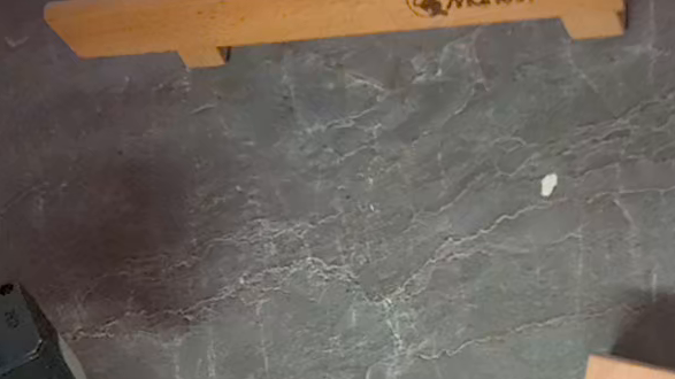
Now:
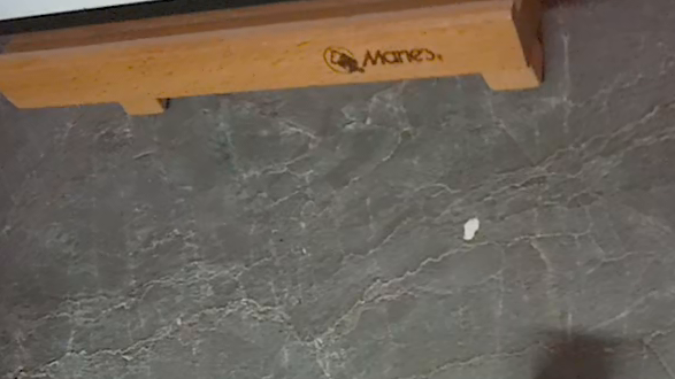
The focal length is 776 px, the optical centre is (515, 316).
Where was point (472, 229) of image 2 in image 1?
[549, 184]
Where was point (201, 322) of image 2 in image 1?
[265, 281]
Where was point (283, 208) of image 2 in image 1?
[350, 163]
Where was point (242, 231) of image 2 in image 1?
[307, 187]
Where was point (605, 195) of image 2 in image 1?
out of view
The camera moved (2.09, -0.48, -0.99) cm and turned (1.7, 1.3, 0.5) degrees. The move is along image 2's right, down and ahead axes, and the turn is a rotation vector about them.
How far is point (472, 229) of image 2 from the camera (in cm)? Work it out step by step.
Same point in image 1: (549, 184)
Lens distortion: small, but non-square pixels can throw off triangulation
Depth ≈ 27.3 cm
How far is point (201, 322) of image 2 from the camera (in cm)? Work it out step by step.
Same point in image 1: (265, 281)
Lens distortion: small
Without the rotation = (265, 281) rotated by (-1.7, -1.3, -0.5) degrees = (245, 306)
Disparity in x = 245 - 201 = 44 px
Pixels from centre = 245 - 515 = -270 px
Depth = (focal length · move right - pixels from centre · move ahead) / disparity = (776 · 2.09 - (-270) · (-0.99)) / 44 = (1621.84 - 267.3) / 44 = 1354.54 / 44 = 30.8 cm
